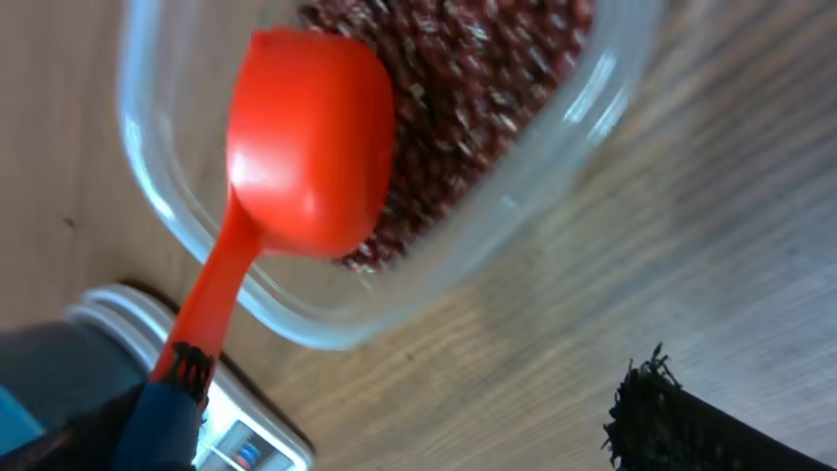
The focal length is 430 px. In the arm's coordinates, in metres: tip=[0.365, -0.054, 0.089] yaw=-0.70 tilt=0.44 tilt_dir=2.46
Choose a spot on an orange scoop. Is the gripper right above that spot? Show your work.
Orange scoop: at (311, 115)
Spot straight below the gripper: (518, 227)
Error right in the image ~ -0.044 m
Error up in the image ~ 0.052 m
Image right, in the arm's axes = (cos(yaw), sin(yaw)) = (cos(-0.70), sin(-0.70)) = (0.765, -0.644)
Image up, in the arm's axes = (-sin(yaw), cos(yaw)) = (0.644, 0.765)
Move = error right * image right + error up * image up = -0.044 * (0.765, -0.644) + 0.052 * (0.644, 0.765) = (0.000, 0.068) m
Target = tip + move = (0.365, -0.054) + (0.000, 0.068) = (0.365, 0.014) m
Length of the move = sqrt(0.000**2 + 0.068**2) = 0.068 m
Lined up (within 0.02 m)? 0.068 >= 0.02, so no
